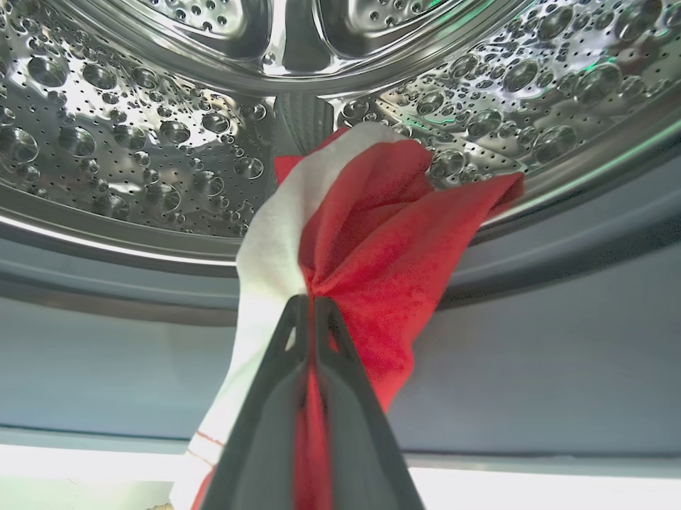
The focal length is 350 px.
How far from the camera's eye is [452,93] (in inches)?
11.87

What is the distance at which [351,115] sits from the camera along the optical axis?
344mm

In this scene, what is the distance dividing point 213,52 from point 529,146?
313 mm

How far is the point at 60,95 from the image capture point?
0.257 meters

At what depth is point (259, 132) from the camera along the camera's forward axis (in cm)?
33.7

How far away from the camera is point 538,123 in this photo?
0.247 meters

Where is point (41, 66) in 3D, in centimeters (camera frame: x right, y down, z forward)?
(-23.3, -14.8, 25.2)

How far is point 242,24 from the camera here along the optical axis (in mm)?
342

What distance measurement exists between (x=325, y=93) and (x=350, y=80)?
0.030 m

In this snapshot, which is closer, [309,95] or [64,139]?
[64,139]

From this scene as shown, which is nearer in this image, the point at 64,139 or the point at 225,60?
the point at 64,139

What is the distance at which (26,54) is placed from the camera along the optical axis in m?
0.246

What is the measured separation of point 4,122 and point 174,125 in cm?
12.2

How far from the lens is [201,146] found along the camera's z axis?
31.0 centimetres

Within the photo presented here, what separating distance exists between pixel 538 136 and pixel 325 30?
227 millimetres

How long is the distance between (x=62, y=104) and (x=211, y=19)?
0.168 meters

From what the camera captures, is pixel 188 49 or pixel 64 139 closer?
pixel 64 139

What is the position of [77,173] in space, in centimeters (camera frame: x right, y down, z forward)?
(-19.7, -6.2, 24.7)

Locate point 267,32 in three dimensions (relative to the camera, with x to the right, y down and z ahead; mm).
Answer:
(-73, -222, 347)

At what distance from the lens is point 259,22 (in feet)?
1.119
